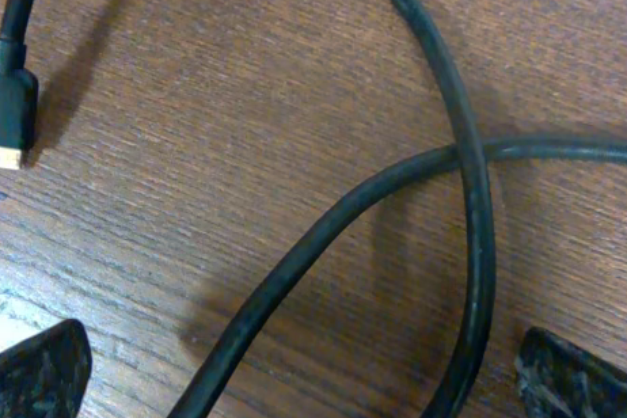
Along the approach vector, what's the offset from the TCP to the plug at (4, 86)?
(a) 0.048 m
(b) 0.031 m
a
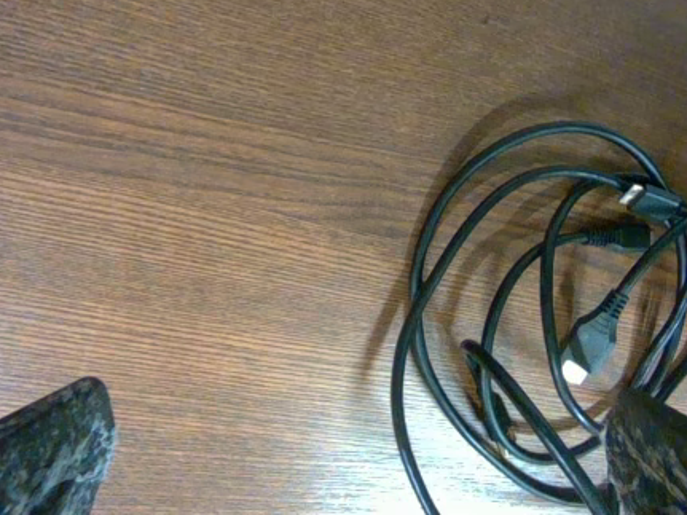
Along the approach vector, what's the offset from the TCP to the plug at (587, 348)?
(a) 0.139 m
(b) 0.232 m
a
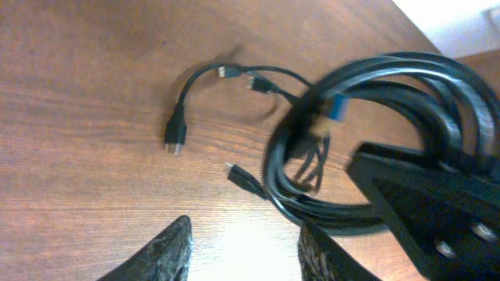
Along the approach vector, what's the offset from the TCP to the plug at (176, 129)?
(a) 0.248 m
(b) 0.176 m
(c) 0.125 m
b
